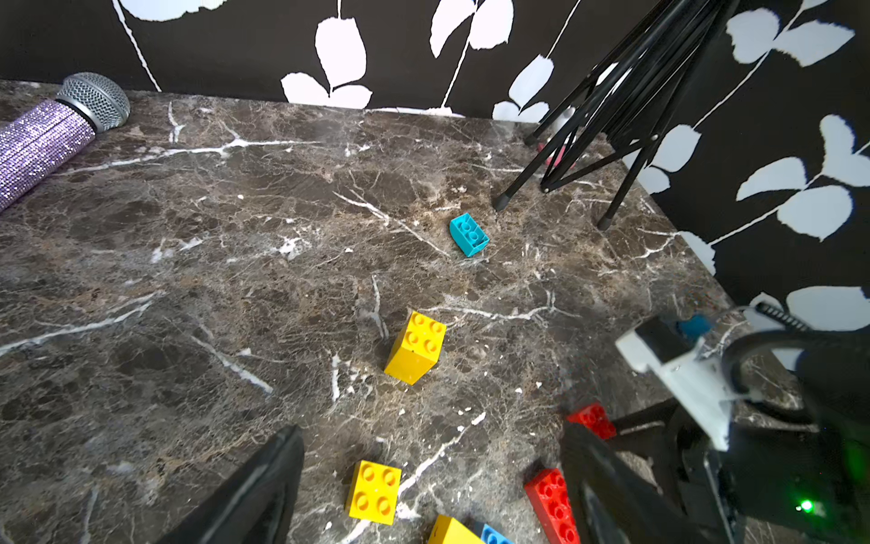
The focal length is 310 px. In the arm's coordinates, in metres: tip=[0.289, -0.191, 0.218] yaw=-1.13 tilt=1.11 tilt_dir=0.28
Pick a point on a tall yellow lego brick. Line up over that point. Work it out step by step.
Tall yellow lego brick: pixel (373, 497)
Spot straight below the gripper: (360, 471)
Error right in the image ≈ 0.011 m
Error up in the image ≈ -0.015 m
Image right, in the arm's axes = (cos(yaw), sin(yaw)) = (cos(-1.13), sin(-1.13)) = (0.427, -0.904)
Image up, in the arm's axes = (-sin(yaw), cos(yaw)) = (0.904, 0.427)
Move = error right · image right + error up · image up = 0.011 · (0.427, -0.904) + (-0.015) · (0.904, 0.427) = (-0.009, -0.016) m
New position = tip + move = (0.289, -0.191) + (-0.009, -0.016) = (0.280, -0.207) m
Distance to move = √((-0.009)² + (-0.016)²) = 0.018 m
Lined up already (within 0.02 m)? 0.018 < 0.02, so yes
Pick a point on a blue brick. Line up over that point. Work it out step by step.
Blue brick: pixel (466, 233)
Spot straight below the gripper: (360, 471)
Error right in the image ≈ 0.111 m
Error up in the image ≈ 0.249 m
Image right, in the arm's axes = (cos(yaw), sin(yaw)) = (cos(-1.13), sin(-1.13)) = (0.427, -0.904)
Image up, in the arm's axes = (-sin(yaw), cos(yaw)) = (0.904, 0.427)
Move = error right · image right + error up · image up = 0.111 · (0.427, -0.904) + 0.249 · (0.904, 0.427) = (0.272, 0.006) m
New position = tip + move = (0.289, -0.191) + (0.272, 0.006) = (0.561, -0.185) m
Distance to move = √(0.272² + 0.006²) = 0.272 m
Lined up already (within 0.02 m)? 0.272 ≥ 0.02, so no
